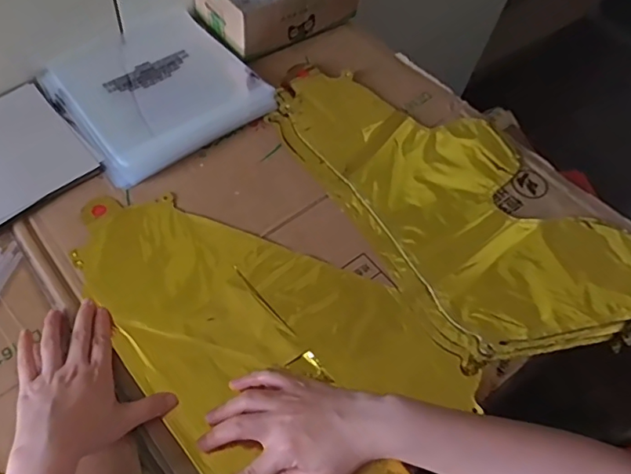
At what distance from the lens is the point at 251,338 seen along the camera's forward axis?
1.596ft

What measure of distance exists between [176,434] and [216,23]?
51.6cm

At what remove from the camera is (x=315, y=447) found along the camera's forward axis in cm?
40.5

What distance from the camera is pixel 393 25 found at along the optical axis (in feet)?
4.247

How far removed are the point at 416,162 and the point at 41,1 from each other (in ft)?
1.628

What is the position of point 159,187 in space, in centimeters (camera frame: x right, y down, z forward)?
(-17.3, -5.5, 56.5)

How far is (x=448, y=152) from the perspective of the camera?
0.638 m

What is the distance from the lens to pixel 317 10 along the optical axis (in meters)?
0.695

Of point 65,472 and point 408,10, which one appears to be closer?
point 65,472

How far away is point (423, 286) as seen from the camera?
54.5 centimetres

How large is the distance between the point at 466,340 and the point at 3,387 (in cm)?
42.7

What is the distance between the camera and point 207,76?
645 mm

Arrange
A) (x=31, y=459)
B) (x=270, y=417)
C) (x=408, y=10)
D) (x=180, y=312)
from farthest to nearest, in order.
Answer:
1. (x=408, y=10)
2. (x=180, y=312)
3. (x=270, y=417)
4. (x=31, y=459)

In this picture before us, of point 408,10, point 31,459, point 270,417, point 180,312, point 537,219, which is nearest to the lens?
point 31,459

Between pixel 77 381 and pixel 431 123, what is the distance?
19.31 inches

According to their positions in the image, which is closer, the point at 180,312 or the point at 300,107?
the point at 180,312

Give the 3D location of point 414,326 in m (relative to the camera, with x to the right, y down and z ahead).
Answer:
(0.089, 0.085, 0.518)

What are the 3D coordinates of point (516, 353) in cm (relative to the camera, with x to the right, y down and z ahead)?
(18.2, 10.9, 52.6)

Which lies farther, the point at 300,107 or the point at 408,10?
the point at 408,10

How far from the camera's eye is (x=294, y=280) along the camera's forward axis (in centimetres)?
52.7

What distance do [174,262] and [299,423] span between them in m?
0.202

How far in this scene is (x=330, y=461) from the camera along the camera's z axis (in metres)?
0.408

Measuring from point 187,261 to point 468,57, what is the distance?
1077 mm
